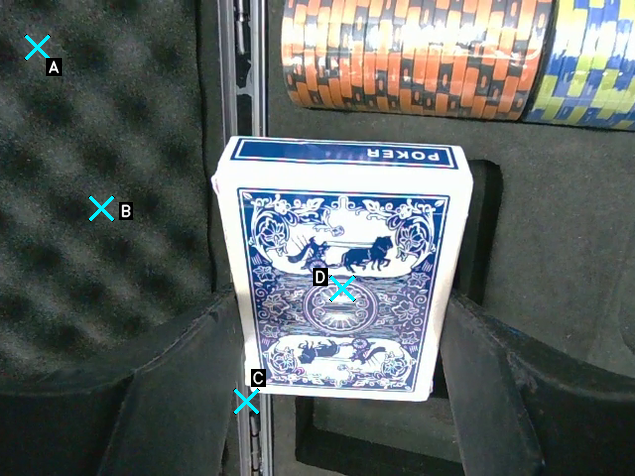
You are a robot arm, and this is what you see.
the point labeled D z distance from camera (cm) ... 12.5
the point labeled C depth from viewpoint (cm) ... 19.0
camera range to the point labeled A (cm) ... 13.2
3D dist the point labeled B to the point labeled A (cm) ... 5.2
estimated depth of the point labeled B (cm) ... 15.4
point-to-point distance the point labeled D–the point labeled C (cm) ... 9.4
